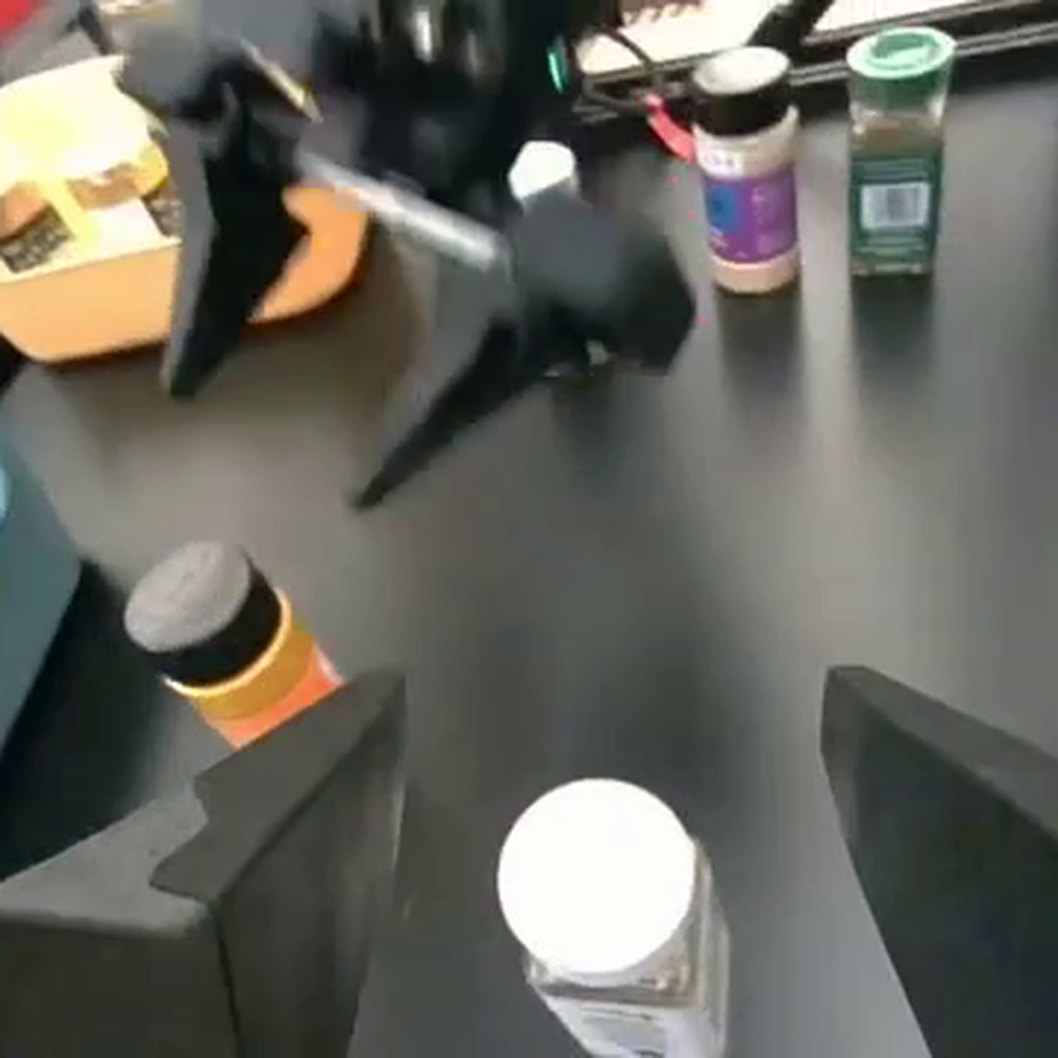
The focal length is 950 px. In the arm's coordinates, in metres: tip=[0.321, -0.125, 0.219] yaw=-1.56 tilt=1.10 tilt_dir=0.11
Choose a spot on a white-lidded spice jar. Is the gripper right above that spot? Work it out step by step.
White-lidded spice jar: at (595, 900)
Where the gripper would land: below the picture
Offset right in the picture: about -0.020 m
Offset up in the picture: about 0.025 m
Picture right, in the arm's axes = (cos(yaw), sin(yaw)) = (cos(-1.56), sin(-1.56)) = (0.011, -1.000)
Picture up, in the arm's axes = (-sin(yaw), cos(yaw)) = (1.000, 0.011)
Move = offset right * picture right + offset up * picture up = -0.020 * (0.011, -1.000) + 0.025 * (1.000, 0.011) = (0.025, 0.020) m
Target = tip + move = (0.321, -0.125) + (0.025, 0.020) = (0.346, -0.105) m
Distance to move = sqrt(0.025^2 + 0.020^2) = 0.032 m
Lined up (within 0.02 m)? 0.032 >= 0.02, so no
